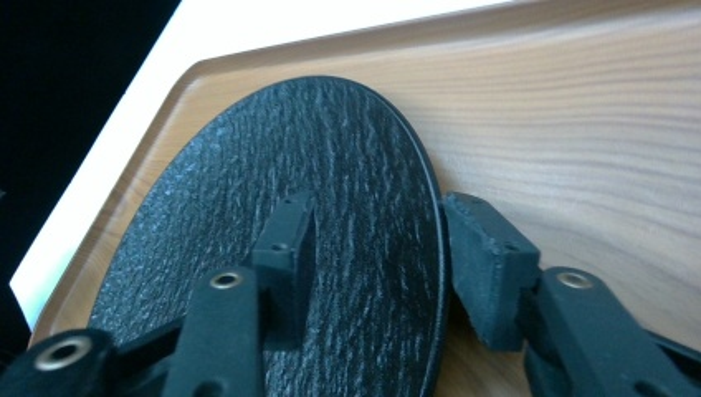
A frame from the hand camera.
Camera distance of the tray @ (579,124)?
The distance between the camera and the tray @ (579,124) comes out to 4.5 in.

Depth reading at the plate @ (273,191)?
The distance between the camera and the plate @ (273,191) comes out to 6.9 in.

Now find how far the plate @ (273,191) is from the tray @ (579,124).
The actual distance between the tray @ (579,124) and the plate @ (273,191) is close to 5.0 in.

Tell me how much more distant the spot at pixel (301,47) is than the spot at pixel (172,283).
The extra depth of the spot at pixel (301,47) over the spot at pixel (172,283) is 1.3 in.

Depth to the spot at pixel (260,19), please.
The spot at pixel (260,19) sits 12.0 in from the camera.

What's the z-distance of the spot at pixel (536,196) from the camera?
The estimated depth of the spot at pixel (536,196) from the camera is 4.4 in.

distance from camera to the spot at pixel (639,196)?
The distance between the lens and the spot at pixel (639,196) is 3.8 in.

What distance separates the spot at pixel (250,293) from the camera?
In camera coordinates, the spot at pixel (250,293) has a depth of 2.5 in.

